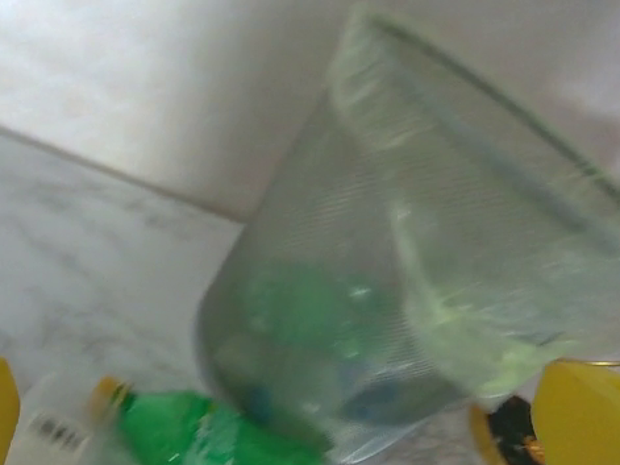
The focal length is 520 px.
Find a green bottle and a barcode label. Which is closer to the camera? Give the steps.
Green bottle: at (199, 452), depth ≈ 30.9 cm
Barcode label: at (53, 430), depth ≈ 27.0 cm
Comparison: 27.0 < 30.9
Closer: barcode label
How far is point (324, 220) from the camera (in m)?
0.321
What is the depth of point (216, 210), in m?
0.609
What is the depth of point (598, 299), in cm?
26.7
